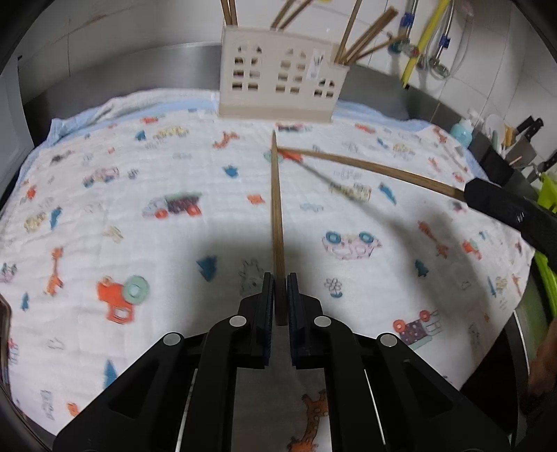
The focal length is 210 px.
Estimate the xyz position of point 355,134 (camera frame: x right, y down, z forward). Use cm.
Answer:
(12.8, -15.6, 32.8)

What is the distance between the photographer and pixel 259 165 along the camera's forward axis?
22.0 cm

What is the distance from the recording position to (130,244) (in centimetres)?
13.7

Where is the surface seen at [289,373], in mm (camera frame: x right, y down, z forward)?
(5, 88, 105)

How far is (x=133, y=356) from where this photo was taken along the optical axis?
0.089 meters

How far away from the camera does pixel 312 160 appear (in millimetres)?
244

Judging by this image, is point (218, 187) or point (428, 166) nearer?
point (218, 187)

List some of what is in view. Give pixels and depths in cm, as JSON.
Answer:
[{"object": "chopstick", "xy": [277, 216], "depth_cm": 17.6}, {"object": "holder", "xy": [282, 87], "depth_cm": 26.4}]

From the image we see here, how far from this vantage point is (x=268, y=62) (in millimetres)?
228

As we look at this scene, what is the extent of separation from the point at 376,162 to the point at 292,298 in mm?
254

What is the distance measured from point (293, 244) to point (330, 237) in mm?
33

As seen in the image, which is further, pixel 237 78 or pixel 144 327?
pixel 237 78

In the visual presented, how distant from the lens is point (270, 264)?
0.495ft

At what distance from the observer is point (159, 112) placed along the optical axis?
0.920 ft

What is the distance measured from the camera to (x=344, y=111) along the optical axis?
0.398 meters

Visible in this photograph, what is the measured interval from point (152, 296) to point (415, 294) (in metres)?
0.203

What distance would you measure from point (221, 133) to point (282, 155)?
9.0 cm

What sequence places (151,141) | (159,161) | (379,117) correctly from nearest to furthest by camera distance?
(159,161) → (151,141) → (379,117)
